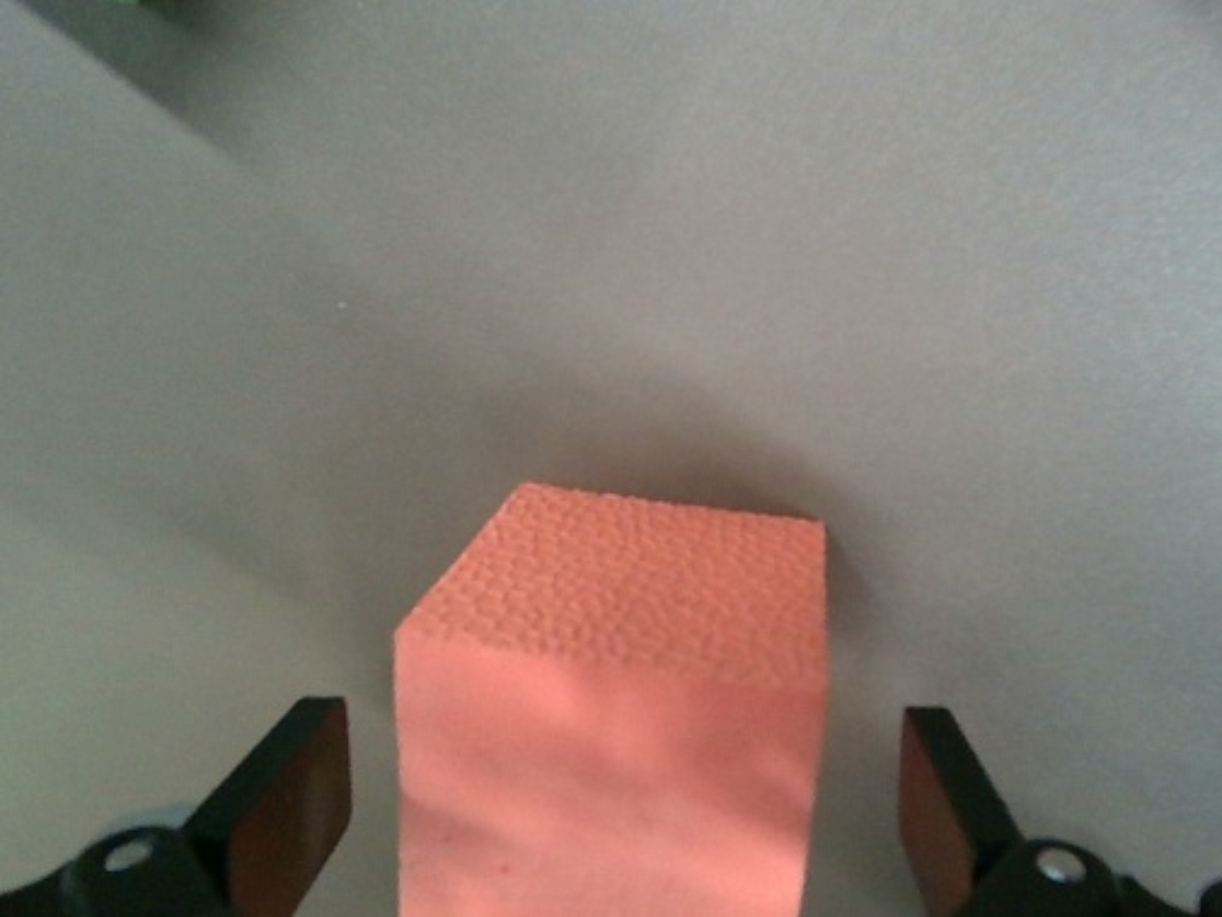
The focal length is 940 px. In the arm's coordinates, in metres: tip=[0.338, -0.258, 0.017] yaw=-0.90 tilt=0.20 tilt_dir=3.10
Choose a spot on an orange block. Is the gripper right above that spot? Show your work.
Orange block: at (615, 661)
Going straight down, the gripper lands at: (626, 754)
Offset right in the picture ≈ 0.005 m
Offset up in the picture ≈ 0.034 m
Picture right, in the arm's axes = (cos(yaw), sin(yaw)) = (cos(-0.90), sin(-0.90)) = (0.622, -0.783)
Picture up, in the arm's axes = (-sin(yaw), cos(yaw)) = (0.783, 0.622)
Move = offset right × picture right + offset up × picture up = 0.005 × (0.622, -0.783) + 0.034 × (0.783, 0.622) = (0.030, 0.017) m
Goal = tip + move = (0.338, -0.258) + (0.030, 0.017) = (0.368, -0.241) m
Distance to move = √(0.030² + 0.017²) = 0.034 m
Lined up (within 0.02 m)? 0.034 ≥ 0.02, so no
